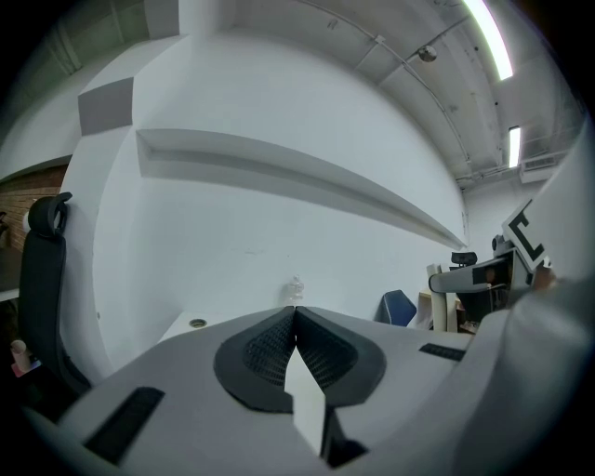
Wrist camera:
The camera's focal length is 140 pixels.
Operator: I want to know how far pixel column 171, row 192 is from the camera. Use inches.
Robot: It's about 17.1 inches away.
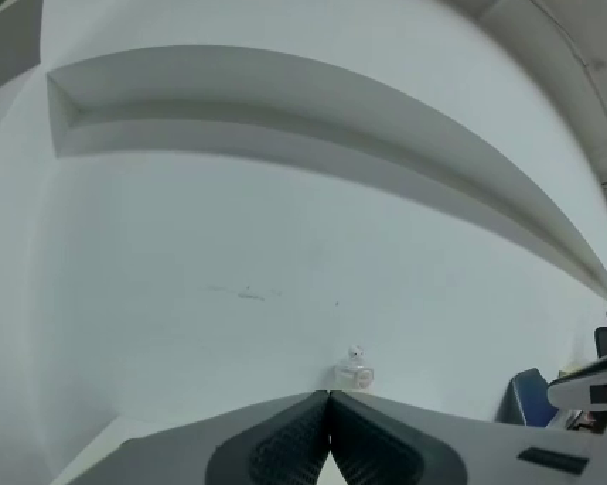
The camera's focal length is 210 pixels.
Operator: I want to know how far pixel column 459, row 277 is from the camera. Use inches.
Robot: It's about 17.9 inches away.
